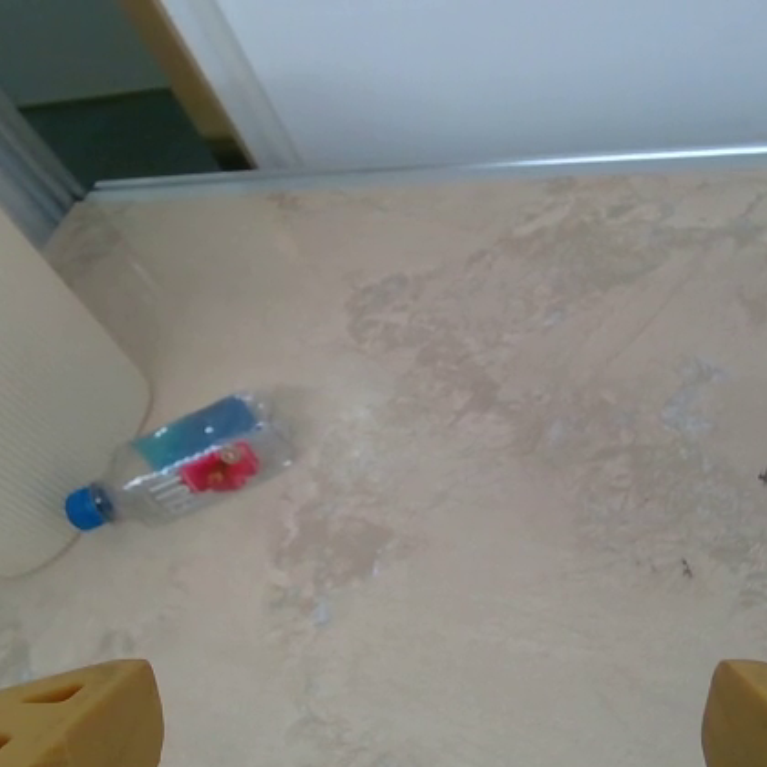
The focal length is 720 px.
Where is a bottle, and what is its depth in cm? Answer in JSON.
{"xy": [221, 448], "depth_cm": 48.9}
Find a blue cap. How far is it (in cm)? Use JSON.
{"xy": [84, 503], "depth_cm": 50.4}
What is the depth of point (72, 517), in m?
0.504
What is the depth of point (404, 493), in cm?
47.4
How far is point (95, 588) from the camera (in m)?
0.513
